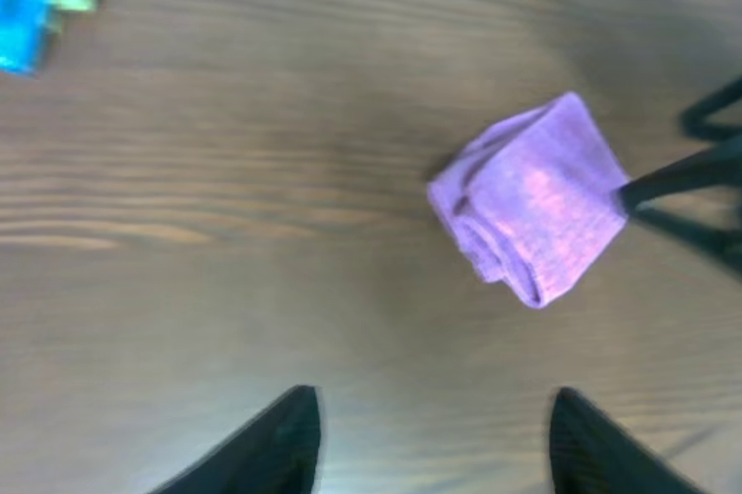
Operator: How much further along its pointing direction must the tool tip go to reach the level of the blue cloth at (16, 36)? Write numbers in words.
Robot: Twenty-eight centimetres.
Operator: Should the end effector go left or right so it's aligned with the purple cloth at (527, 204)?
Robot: Right.
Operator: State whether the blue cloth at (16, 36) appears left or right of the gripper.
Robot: Left.
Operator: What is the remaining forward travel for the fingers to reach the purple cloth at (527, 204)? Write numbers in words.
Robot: Twenty-five centimetres.
